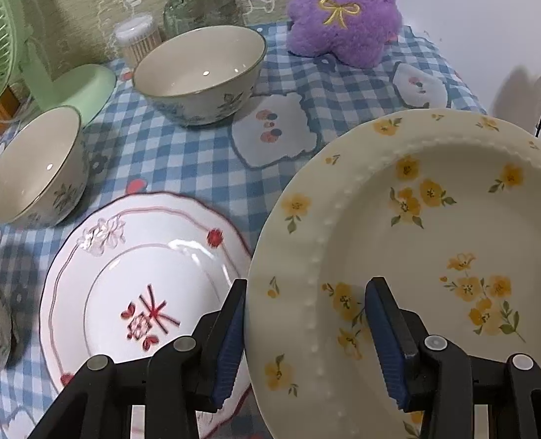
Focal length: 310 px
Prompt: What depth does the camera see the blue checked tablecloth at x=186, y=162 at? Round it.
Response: 0.27 m.

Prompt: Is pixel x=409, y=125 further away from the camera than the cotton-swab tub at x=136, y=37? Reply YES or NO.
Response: NO.

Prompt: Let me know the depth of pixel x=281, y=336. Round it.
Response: 0.10 m.

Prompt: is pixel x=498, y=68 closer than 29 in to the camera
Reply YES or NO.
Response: YES.

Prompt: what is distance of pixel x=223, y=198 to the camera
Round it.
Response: 0.24 m.

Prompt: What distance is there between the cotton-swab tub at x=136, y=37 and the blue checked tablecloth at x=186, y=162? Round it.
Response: 0.20 m.

